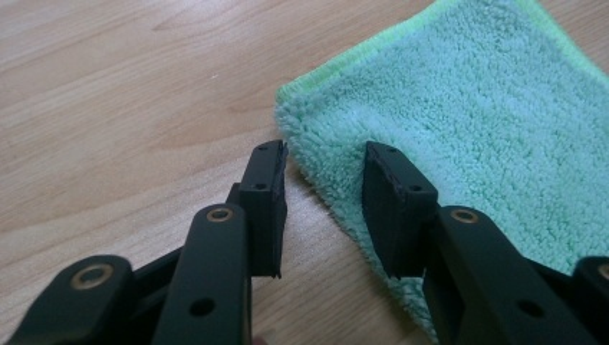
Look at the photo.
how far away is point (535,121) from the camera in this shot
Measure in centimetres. About 11.9 centimetres
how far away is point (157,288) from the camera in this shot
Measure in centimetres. About 6.7 centimetres
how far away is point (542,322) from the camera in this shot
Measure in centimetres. About 4.7 centimetres
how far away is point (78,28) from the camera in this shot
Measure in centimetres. About 13.9 centimetres
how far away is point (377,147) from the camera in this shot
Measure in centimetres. About 9.8 centimetres
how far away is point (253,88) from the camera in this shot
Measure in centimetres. About 13.3 centimetres
